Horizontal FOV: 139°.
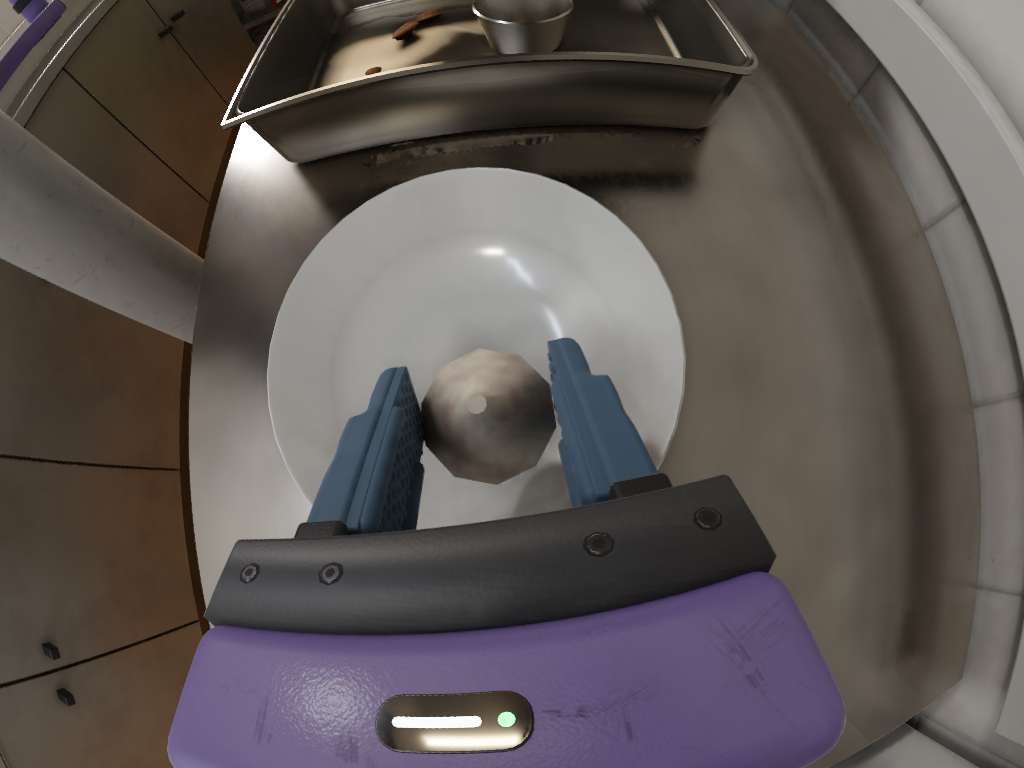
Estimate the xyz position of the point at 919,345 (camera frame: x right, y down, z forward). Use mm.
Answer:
(306, -29, 210)

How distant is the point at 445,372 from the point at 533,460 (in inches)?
1.72

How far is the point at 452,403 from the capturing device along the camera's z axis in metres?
0.13

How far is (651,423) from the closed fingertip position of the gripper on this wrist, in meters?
0.07

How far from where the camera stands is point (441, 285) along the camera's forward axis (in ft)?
0.67

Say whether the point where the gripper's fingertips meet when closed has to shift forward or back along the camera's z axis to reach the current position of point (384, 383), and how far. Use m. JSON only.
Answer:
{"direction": "back", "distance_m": 0.018}

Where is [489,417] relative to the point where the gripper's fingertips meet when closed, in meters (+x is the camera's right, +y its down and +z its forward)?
(0.004, 0.009, -0.029)

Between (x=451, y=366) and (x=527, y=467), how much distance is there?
45mm

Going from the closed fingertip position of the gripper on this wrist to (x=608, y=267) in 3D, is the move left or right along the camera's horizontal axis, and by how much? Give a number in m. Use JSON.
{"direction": "right", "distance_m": 0.054}

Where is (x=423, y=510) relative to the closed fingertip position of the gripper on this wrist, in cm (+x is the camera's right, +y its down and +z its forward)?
(-2.8, 5.4, 2.2)

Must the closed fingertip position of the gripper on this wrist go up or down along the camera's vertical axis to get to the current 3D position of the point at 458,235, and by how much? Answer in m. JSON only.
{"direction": "up", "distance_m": 0.074}

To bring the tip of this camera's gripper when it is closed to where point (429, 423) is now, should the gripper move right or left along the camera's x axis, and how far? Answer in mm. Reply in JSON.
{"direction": "left", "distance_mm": 19}

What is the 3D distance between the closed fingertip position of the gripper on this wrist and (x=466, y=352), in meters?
0.05

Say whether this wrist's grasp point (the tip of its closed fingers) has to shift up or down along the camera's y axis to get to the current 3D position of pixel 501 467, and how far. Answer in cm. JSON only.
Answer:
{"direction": "down", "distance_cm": 2.7}

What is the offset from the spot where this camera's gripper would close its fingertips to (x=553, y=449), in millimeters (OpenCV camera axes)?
(29, 28, 30)

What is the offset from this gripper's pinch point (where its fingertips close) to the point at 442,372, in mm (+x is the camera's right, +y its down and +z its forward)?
(-15, -5, -3)

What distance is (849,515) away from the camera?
195 millimetres

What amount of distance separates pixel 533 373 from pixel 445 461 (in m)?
0.04

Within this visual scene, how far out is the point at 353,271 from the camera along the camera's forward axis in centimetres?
18.9

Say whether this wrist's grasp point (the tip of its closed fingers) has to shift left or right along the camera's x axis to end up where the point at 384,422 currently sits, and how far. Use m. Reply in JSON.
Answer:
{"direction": "left", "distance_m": 0.026}
